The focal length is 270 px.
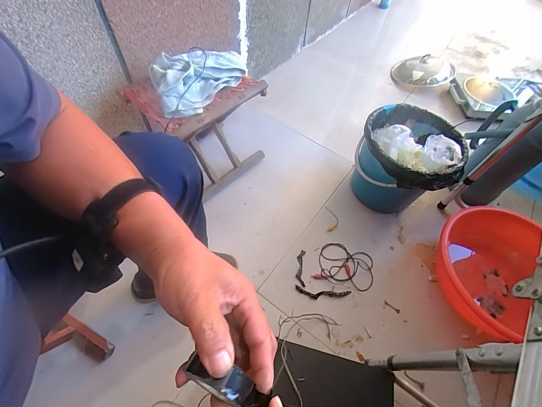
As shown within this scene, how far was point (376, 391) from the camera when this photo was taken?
534mm

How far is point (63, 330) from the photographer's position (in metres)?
0.613

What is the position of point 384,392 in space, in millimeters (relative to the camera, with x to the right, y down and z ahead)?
(221, 371, 533)

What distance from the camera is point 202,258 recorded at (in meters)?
0.241

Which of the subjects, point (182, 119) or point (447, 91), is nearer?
point (182, 119)

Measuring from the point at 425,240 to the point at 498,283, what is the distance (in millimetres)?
214

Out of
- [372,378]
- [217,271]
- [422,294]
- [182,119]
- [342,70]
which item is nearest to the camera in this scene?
[217,271]

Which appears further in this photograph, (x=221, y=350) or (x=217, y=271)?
(x=217, y=271)

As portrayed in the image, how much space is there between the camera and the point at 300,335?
0.690 meters

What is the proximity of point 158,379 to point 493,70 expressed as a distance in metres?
1.887

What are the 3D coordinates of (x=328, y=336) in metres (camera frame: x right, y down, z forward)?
(0.145, 0.339, 0.691)

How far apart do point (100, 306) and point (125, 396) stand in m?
0.216

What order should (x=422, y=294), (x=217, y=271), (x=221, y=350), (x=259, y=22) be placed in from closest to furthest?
(x=221, y=350), (x=217, y=271), (x=422, y=294), (x=259, y=22)

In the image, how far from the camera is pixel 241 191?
2.980ft

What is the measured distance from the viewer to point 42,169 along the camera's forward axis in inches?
10.39

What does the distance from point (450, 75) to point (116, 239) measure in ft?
4.600

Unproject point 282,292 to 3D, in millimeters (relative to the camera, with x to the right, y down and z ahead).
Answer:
(31, 244, 749)

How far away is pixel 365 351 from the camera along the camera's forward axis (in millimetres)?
674

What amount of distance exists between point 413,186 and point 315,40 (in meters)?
1.051

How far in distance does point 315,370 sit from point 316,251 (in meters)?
0.331

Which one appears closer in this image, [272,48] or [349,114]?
[272,48]

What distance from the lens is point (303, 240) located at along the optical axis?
2.719 feet

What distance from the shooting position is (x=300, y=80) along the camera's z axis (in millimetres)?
1337
